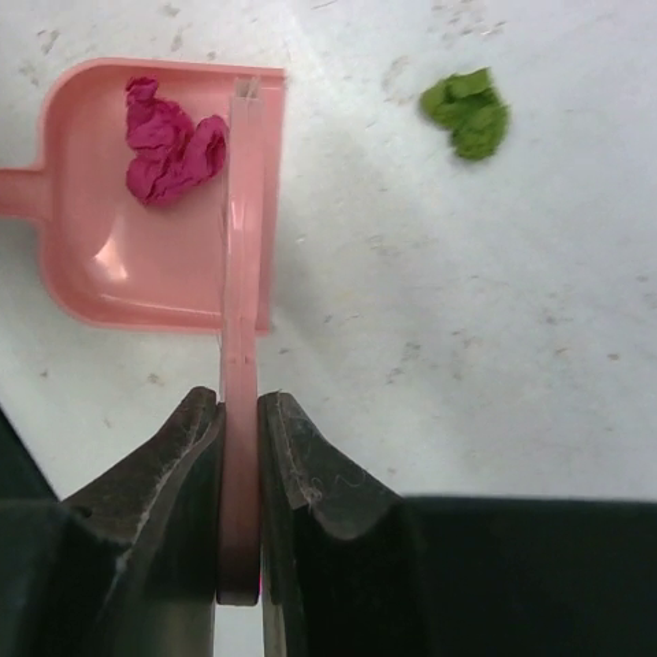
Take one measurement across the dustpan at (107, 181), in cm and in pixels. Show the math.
Actual size: about 14.5 cm
Edge pixels: (98, 325), (115, 59)
Apparent size = sqrt((115 - 98)^2 + (325 - 59)^2) = 267 px
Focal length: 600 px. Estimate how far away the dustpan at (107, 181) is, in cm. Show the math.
Distance from the camera = focal length * actual size / apparent size = 600 * 14.5 / 267 = 32.6 cm
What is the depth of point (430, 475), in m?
0.356
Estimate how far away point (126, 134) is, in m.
0.328
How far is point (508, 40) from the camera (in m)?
0.311
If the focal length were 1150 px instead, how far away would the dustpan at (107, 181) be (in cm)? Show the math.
Distance from the camera = focal length * actual size / apparent size = 1150 * 14.5 / 267 = 62.5 cm
